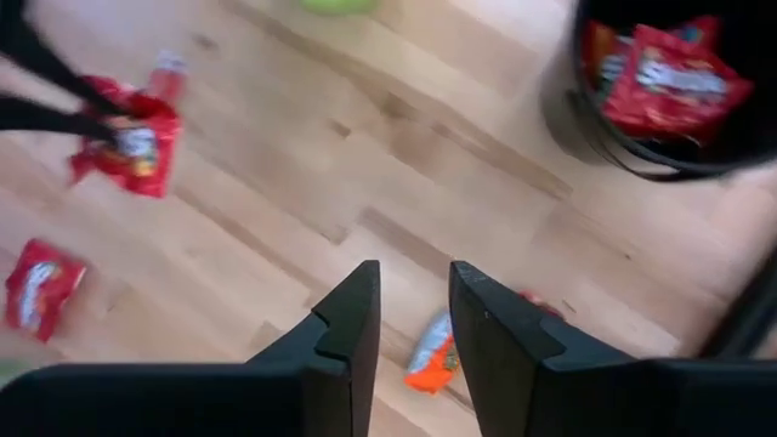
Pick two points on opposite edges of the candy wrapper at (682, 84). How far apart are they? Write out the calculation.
Physical size ~ 6.2 cm
Edge pixels: (660, 139), (699, 46)
Size in pixels = sqrt((699 - 660)**2 + (139 - 46)**2) = 101 px
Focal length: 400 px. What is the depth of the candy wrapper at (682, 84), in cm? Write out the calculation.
Distance = focal length * physical size / size in pixels = 400 * 6.2 / 101 = 24.6 cm
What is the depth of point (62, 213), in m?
0.356
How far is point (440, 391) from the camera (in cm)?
32.1
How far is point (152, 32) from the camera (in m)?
0.349
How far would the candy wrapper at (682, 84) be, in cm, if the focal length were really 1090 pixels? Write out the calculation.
Distance = focal length * physical size / size in pixels = 1090 * 6.2 / 101 = 66.9 cm
